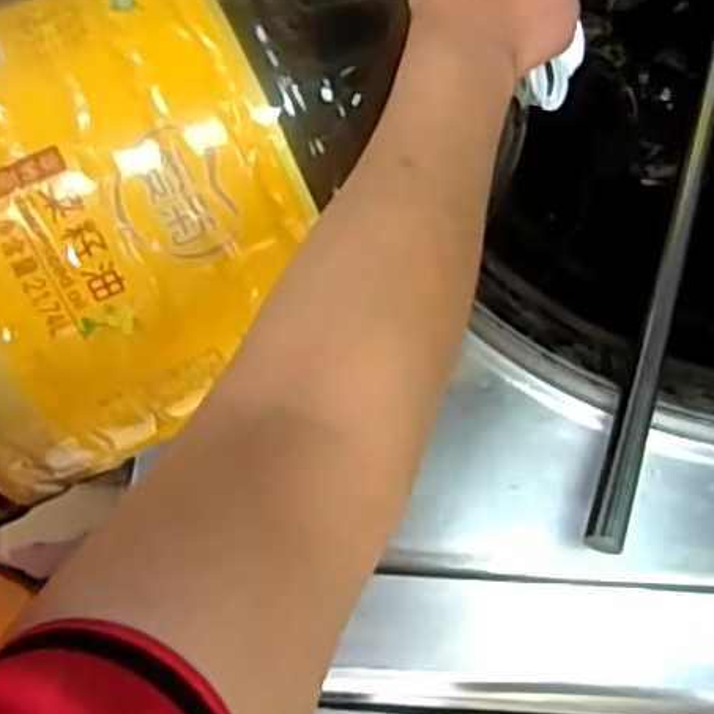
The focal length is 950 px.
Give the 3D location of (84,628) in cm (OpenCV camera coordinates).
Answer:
(-6.5, 6.5, 25.2)

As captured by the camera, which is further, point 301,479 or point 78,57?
point 78,57

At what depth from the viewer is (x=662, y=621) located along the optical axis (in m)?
0.620

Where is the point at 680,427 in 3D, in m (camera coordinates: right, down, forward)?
(0.238, 0.051, 0.682)

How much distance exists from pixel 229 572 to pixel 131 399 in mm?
239

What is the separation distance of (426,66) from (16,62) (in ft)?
0.669

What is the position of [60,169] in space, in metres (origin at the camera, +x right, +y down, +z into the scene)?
(-0.138, -0.090, 0.461)

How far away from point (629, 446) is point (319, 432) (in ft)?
1.112

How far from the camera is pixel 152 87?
462mm

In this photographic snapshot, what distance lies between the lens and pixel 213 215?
1.549 ft

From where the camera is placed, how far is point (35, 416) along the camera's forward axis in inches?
19.85

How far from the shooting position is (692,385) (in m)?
0.640

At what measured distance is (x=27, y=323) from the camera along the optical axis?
0.474 metres

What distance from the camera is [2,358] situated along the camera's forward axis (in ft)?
1.579

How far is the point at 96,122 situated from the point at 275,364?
197 mm

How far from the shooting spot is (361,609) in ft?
2.119

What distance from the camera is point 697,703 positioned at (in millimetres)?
608

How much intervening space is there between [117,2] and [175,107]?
2.84 inches

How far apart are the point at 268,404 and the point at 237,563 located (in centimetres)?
5.3
